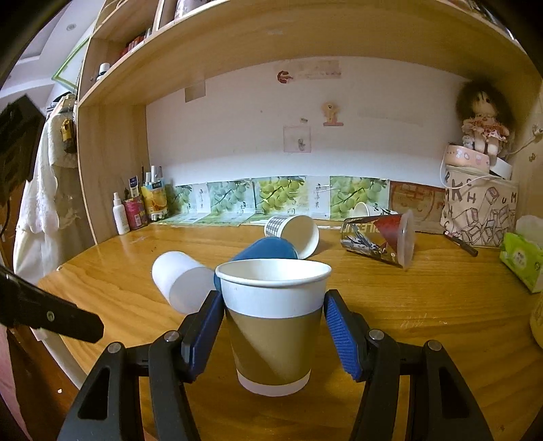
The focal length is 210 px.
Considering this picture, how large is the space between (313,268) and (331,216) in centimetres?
41.1

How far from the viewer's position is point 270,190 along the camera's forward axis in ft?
1.820

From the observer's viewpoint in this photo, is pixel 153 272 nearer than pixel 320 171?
Yes

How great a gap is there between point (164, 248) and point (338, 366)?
403mm

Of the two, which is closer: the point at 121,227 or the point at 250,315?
the point at 250,315

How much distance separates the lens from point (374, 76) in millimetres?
350

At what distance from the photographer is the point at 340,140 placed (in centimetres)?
45.0

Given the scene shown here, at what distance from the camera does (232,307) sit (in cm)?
10.2

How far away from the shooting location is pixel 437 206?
0.423m

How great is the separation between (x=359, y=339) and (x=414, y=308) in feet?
0.612

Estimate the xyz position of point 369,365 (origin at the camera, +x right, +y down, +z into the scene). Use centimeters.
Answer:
(3.3, 4.4, 5.8)

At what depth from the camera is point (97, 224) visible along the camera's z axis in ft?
1.532

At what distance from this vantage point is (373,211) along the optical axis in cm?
35.1

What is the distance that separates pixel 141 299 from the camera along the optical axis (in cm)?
24.6

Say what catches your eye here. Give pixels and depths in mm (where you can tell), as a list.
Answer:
- pen (461, 243)
- wooden table (424, 305): 196 mm
- brown-and-white paper cup (273, 325): 95 mm
- shelf (305, 37)

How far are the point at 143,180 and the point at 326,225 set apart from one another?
1.939 feet

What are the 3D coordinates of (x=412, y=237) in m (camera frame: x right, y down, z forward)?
(0.217, -0.004, 0.279)

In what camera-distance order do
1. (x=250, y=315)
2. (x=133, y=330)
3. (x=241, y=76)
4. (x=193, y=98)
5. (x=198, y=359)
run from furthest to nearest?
(x=193, y=98) → (x=241, y=76) → (x=133, y=330) → (x=250, y=315) → (x=198, y=359)
